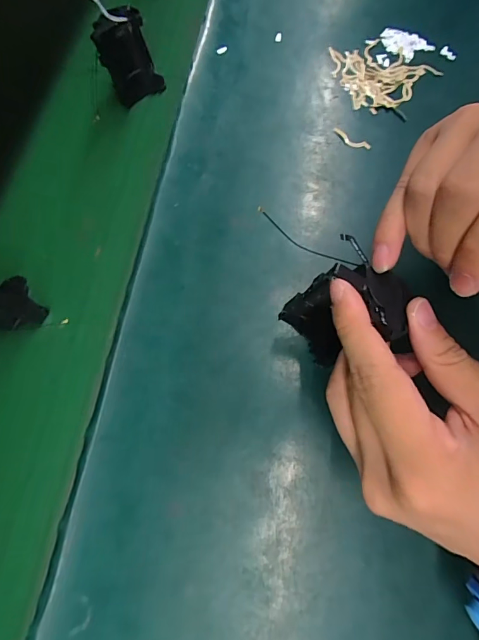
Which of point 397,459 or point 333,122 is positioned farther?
point 333,122

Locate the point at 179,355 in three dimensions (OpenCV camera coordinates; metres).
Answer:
(-0.040, 0.021, 0.298)

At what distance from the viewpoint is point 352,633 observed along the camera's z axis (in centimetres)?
24.9

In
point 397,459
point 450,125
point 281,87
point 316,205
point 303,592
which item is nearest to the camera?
point 397,459

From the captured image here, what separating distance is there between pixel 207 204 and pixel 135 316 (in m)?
0.105

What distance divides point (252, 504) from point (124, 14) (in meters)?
0.384

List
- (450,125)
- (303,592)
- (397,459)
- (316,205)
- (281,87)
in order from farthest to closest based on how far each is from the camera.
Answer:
(281,87) → (316,205) → (303,592) → (450,125) → (397,459)

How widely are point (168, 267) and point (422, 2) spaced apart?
0.396 metres

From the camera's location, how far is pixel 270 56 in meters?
0.373

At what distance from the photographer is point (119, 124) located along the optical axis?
14.66 inches

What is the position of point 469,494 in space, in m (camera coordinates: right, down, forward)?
(0.087, 0.063, 0.156)

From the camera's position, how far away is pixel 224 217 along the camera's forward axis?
327 millimetres

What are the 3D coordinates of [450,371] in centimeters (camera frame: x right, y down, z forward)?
(9.7, 2.2, 18.4)

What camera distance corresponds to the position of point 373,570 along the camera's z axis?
257mm

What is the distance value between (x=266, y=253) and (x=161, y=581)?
0.714 feet

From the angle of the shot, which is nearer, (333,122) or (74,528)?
(74,528)

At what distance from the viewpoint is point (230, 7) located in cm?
38.5

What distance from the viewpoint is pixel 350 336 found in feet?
0.577

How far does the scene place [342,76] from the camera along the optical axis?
0.355m

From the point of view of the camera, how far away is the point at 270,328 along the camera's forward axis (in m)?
0.299

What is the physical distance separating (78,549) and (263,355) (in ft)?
0.511

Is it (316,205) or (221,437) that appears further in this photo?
(316,205)

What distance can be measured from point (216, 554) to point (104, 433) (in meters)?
0.100
